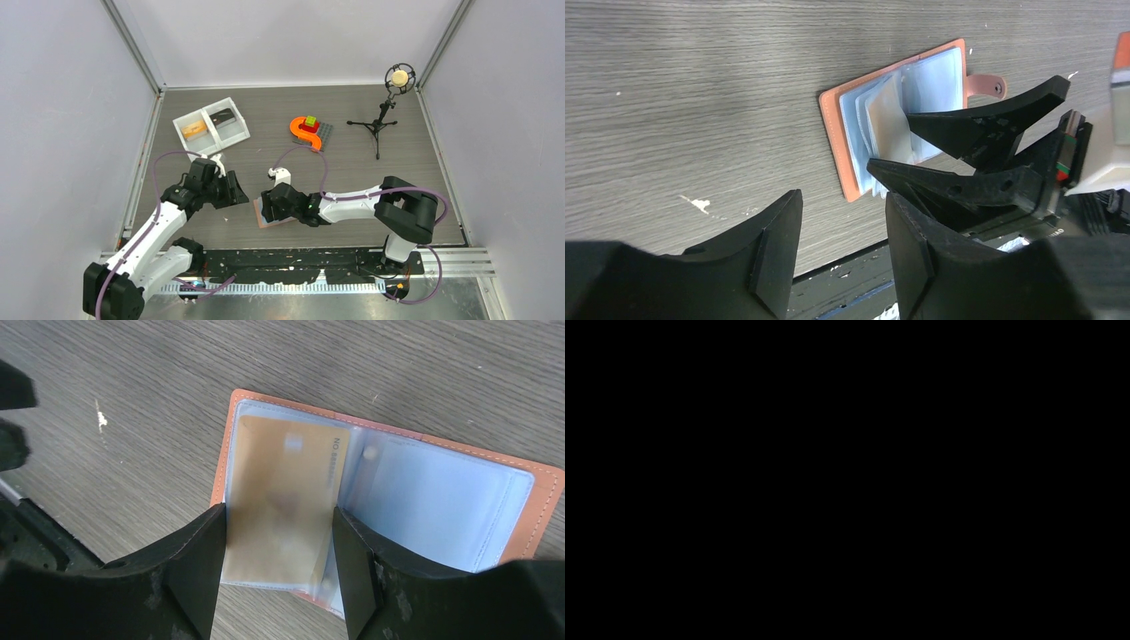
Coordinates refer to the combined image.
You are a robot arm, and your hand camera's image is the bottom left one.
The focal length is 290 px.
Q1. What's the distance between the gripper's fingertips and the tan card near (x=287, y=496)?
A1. ~0.011 m.

